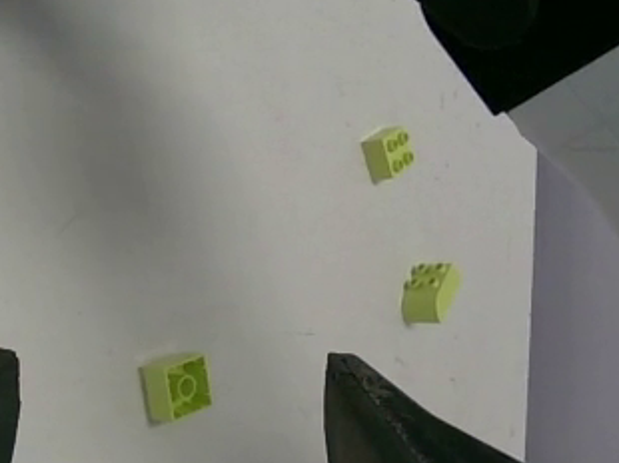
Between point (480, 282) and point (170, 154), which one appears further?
point (480, 282)

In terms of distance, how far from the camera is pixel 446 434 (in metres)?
0.10

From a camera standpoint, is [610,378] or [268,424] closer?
[268,424]

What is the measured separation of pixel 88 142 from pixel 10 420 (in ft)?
0.98

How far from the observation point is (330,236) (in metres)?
0.58

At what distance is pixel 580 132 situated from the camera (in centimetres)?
28.1

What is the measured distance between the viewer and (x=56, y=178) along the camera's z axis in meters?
0.40

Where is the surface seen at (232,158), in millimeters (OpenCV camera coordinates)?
(-50, -46, 502)

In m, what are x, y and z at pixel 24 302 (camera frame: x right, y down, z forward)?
(-0.144, 0.036, 0.380)

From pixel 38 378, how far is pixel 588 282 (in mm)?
629

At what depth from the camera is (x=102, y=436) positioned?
412mm

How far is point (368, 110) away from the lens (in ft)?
2.03

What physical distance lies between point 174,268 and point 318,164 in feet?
0.51

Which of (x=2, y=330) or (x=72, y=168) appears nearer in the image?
(x=2, y=330)

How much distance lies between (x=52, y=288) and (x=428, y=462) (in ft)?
1.10

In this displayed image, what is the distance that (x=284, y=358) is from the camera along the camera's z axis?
20.93 inches

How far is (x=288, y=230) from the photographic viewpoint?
1.771ft
